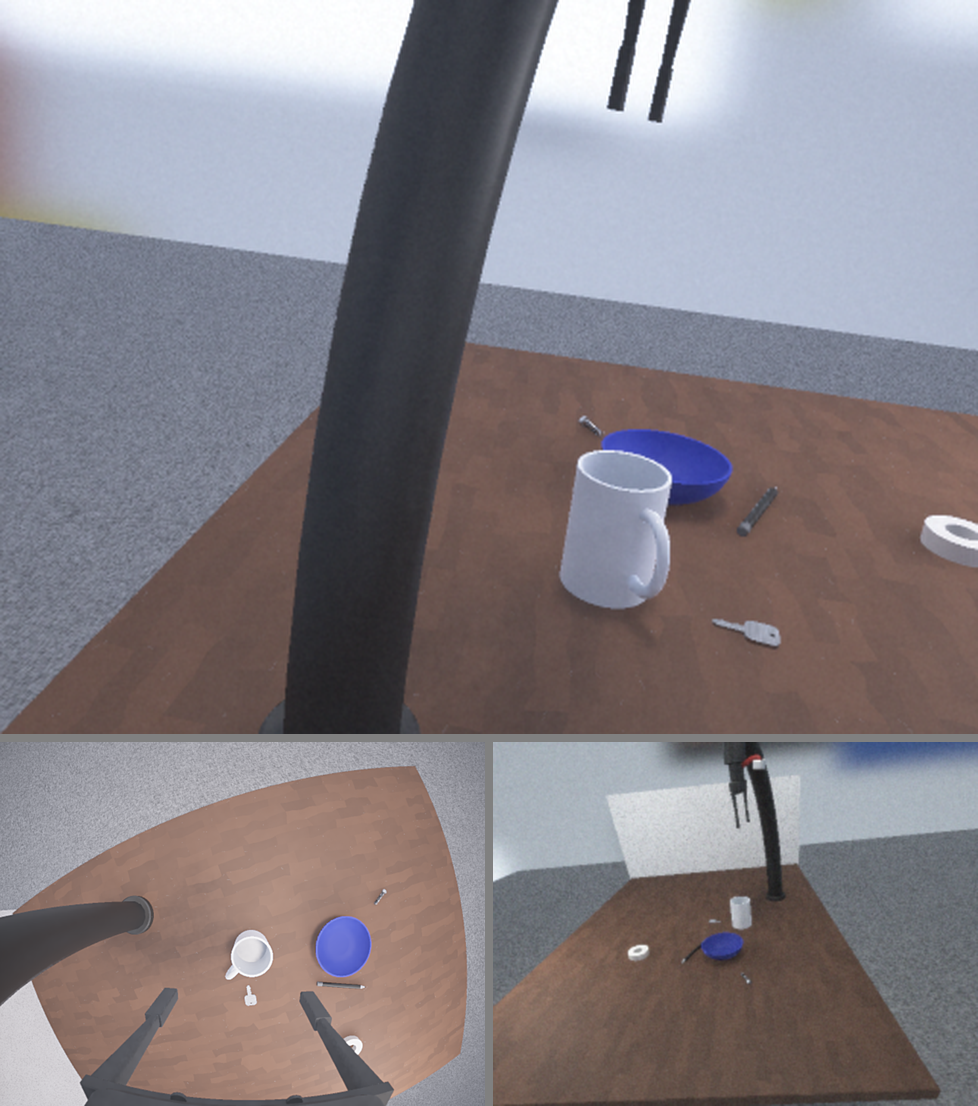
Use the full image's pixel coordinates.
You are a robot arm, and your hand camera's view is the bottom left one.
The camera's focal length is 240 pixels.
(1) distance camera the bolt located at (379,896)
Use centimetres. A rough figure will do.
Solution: Looks like 49 cm.
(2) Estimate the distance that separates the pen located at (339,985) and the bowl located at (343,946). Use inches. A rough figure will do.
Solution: Roughly 4 in in a straight line.
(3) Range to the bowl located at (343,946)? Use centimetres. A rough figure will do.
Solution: Its depth is about 51 cm.
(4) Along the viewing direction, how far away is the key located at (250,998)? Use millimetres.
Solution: About 526 mm.
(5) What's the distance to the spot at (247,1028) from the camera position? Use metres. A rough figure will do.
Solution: Somewhere near 0.54 m.
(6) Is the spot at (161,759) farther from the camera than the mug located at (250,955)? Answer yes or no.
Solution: yes
